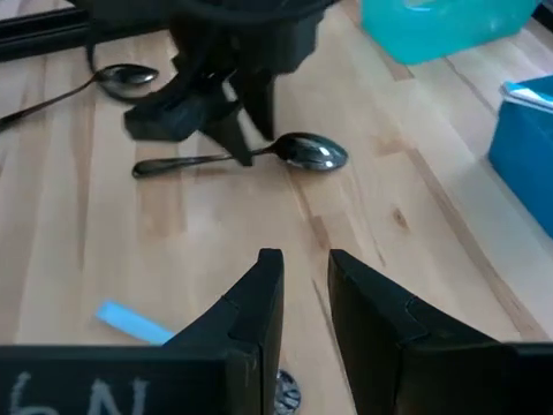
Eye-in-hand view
[request] Which lies at the greater depth: point 241,334 or point 57,231?
[reply] point 57,231
[request] What's the camera depth reading for point 121,180?
[reply] about 35.2cm
[request] Which one is closer to the lens, point 356,58 or point 269,386, in this image?
[reply] point 269,386
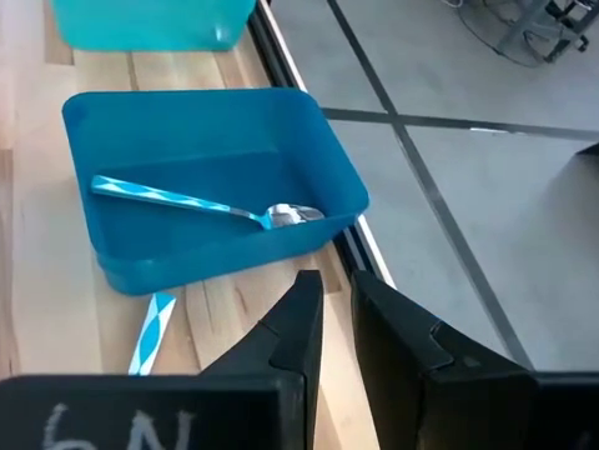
[request] Which lies at the greater depth: point 179,113 or point 320,24?
[reply] point 320,24
[request] What's the camera depth reading for point 152,166?
[reply] about 32.3cm
[request] Which one is closer to the lens, point 481,145 or point 439,353, in this image?
[reply] point 439,353
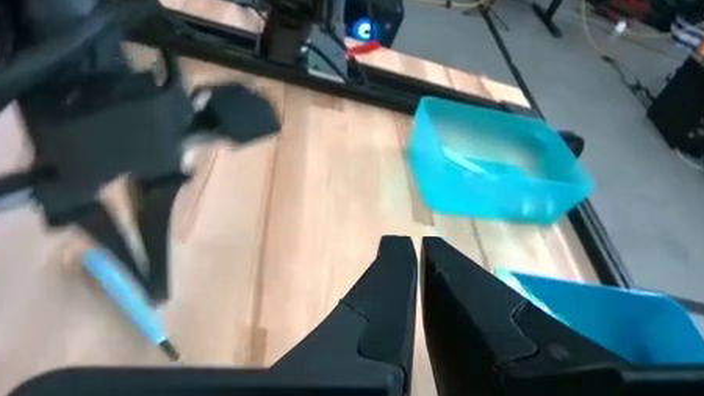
[request] Which lies at the greater depth: point 596,64 or point 520,82?
[reply] point 596,64
[request] What's the camera depth reading for point 190,360?
[reply] about 33.2cm
[request] Which one is closer to the lens, point 116,118 or point 657,144, in this image?
[reply] point 116,118
